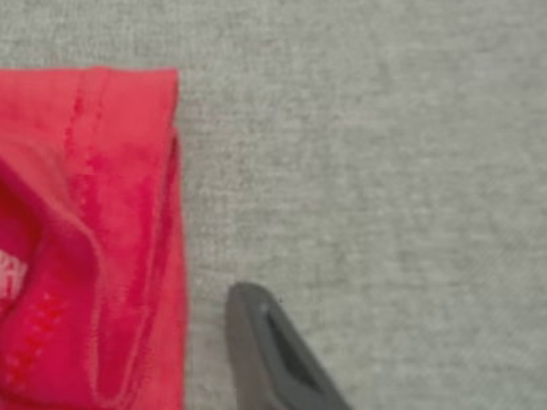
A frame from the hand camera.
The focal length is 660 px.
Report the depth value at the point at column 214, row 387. approximately 94 mm
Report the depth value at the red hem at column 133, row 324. approximately 92 mm
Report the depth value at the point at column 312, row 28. approximately 143 mm
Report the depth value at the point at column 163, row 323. approximately 95 mm
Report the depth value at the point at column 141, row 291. approximately 95 mm
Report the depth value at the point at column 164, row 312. approximately 96 mm
